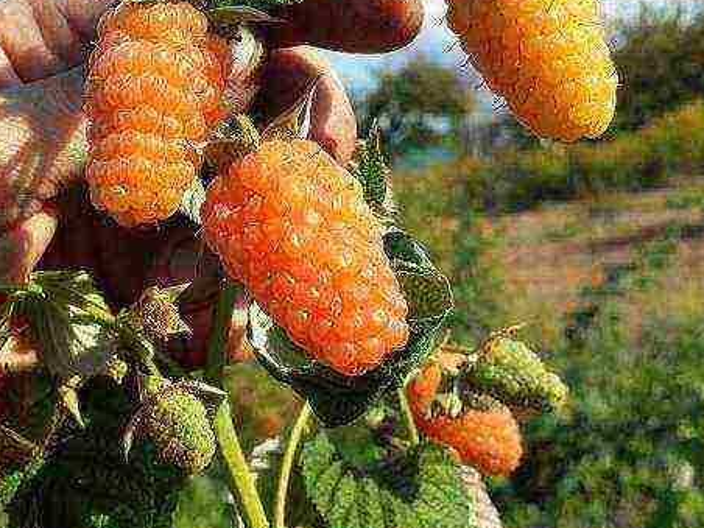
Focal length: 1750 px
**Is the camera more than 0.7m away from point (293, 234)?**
no

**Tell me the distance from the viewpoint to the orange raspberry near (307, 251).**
around 0.289m

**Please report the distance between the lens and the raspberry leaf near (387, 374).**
around 0.323m

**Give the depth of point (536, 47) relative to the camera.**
around 0.303m

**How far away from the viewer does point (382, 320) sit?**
around 0.290m

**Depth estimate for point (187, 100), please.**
around 0.295m

